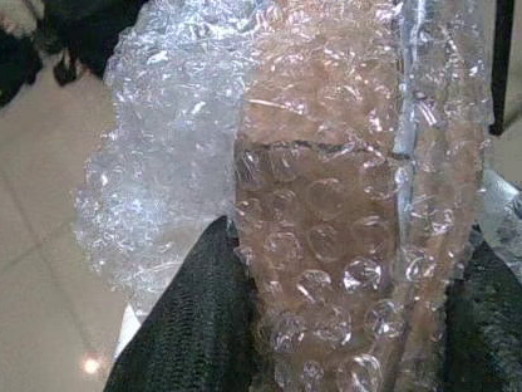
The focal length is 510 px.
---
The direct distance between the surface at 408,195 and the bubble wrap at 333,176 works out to 11 mm.
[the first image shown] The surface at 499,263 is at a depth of 68 mm.
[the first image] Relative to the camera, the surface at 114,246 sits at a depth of 121 mm.
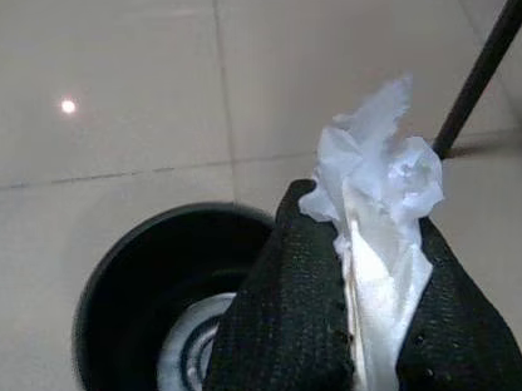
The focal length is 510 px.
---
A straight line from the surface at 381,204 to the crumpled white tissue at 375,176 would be 5 mm long.
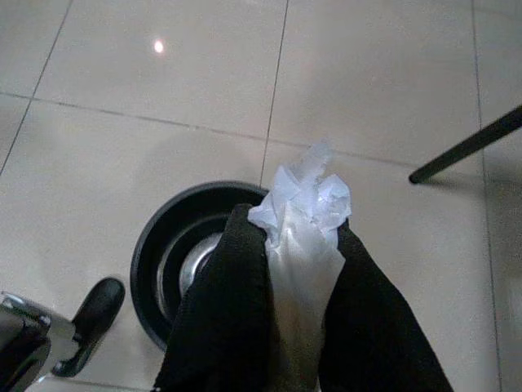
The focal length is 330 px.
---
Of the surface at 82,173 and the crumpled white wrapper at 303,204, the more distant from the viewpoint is the surface at 82,173.
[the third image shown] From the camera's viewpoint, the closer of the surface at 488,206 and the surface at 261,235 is the surface at 261,235.
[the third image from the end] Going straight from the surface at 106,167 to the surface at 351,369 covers 77 mm.
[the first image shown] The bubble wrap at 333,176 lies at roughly 73 mm from the camera.
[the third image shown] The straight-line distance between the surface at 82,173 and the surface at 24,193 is 110 mm.
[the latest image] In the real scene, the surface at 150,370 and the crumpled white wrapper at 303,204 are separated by 623 mm, point to point.
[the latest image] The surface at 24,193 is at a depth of 634 mm.
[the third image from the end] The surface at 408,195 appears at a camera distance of 71 mm.
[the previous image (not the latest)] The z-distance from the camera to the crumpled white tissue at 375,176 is 74 mm.
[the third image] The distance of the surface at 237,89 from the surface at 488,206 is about 617 mm.
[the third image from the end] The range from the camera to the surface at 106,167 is 121 mm.
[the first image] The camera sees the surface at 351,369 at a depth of 70 mm.
